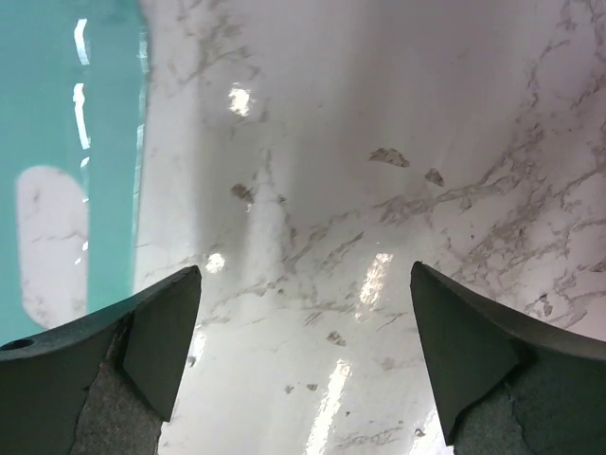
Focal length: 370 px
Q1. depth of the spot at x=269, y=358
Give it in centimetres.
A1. 18.8

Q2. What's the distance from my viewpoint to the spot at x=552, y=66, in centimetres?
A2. 13.7

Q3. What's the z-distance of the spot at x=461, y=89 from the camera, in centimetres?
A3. 14.0

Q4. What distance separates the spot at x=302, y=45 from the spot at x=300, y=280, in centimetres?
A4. 9.7

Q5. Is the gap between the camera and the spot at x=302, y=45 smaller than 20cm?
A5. Yes

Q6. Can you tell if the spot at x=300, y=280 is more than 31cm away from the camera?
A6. No

